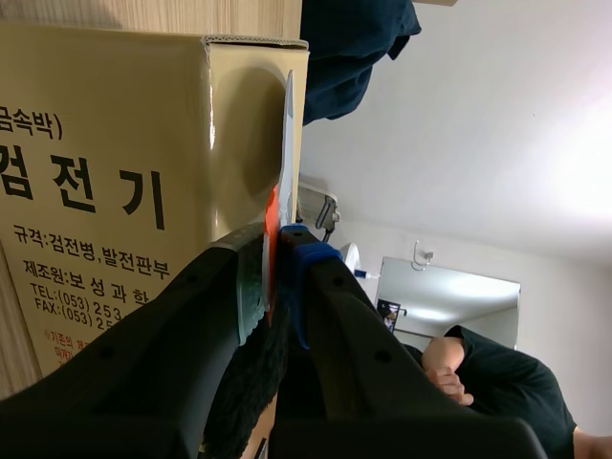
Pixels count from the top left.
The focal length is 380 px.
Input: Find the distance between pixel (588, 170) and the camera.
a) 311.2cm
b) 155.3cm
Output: b
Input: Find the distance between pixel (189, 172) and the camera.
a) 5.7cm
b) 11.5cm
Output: b
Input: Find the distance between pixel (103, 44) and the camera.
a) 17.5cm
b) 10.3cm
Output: b
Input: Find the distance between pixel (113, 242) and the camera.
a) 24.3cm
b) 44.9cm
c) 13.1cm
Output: c
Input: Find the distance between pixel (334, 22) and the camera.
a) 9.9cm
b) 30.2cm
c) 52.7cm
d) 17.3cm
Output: c
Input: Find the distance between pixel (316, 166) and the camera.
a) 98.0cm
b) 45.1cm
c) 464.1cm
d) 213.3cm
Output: d
